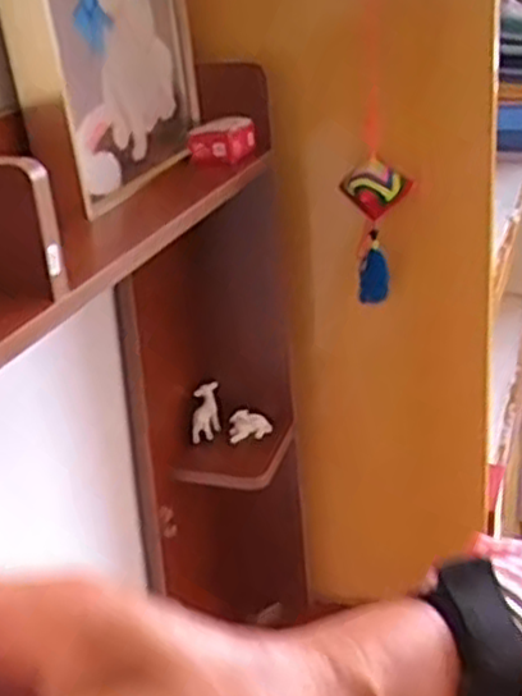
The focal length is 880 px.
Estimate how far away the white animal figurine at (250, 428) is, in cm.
88.3
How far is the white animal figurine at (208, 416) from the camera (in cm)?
88.6
